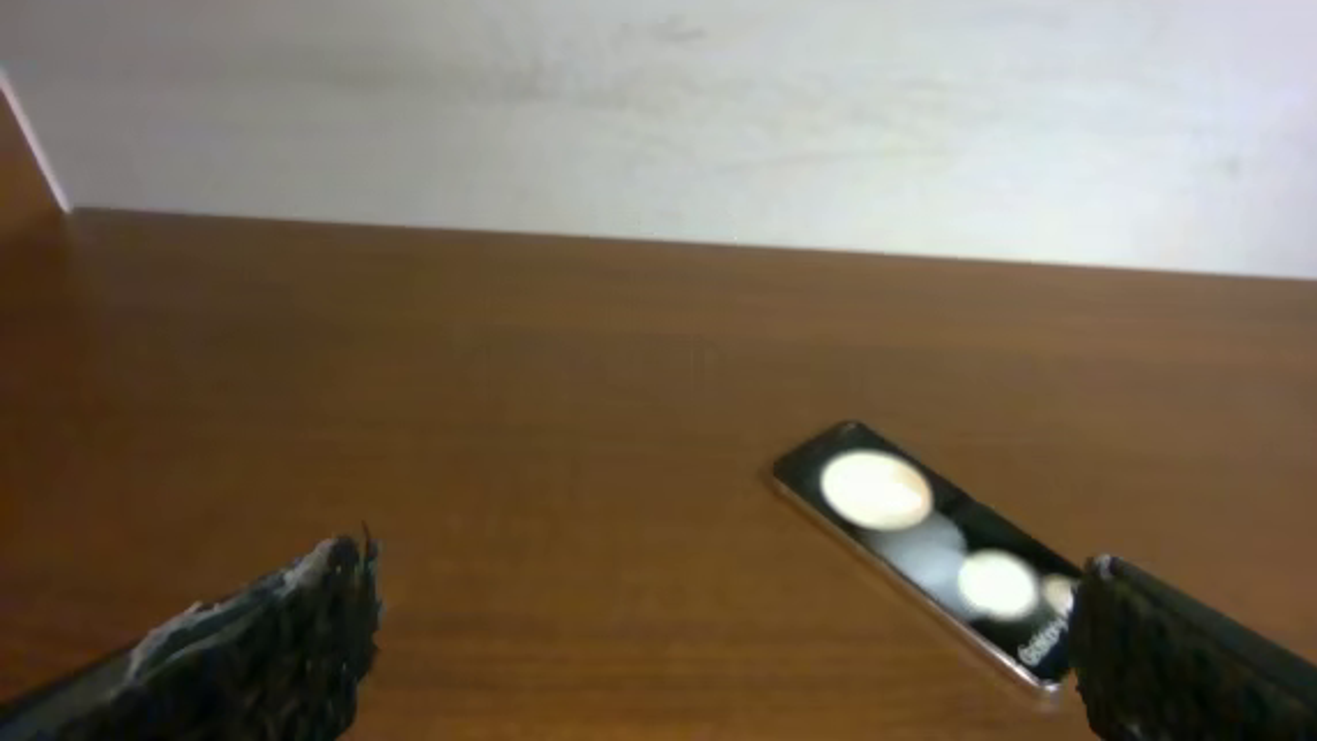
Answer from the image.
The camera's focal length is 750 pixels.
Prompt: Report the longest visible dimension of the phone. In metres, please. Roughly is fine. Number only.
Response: 0.16

